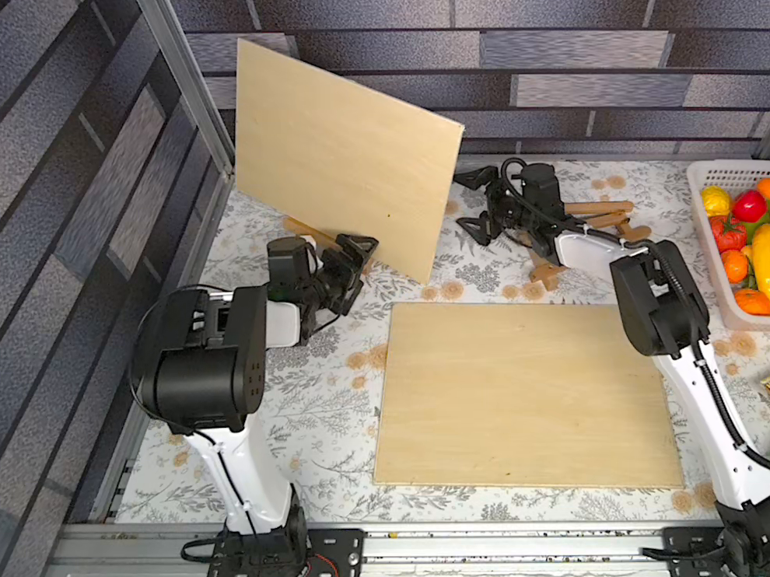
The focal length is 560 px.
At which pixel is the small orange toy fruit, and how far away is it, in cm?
(736, 263), 99.5 cm
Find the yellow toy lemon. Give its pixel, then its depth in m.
(717, 203), 1.065 m
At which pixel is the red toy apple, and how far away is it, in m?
(750, 206), 1.015 m
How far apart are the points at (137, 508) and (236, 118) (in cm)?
64.2
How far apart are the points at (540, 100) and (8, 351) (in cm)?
94.2
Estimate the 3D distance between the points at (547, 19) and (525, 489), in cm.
78.7
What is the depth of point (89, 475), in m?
0.834
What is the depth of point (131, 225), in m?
0.929
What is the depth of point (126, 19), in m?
0.927
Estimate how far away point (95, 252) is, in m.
0.837
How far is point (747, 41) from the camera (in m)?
1.066
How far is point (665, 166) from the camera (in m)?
1.230
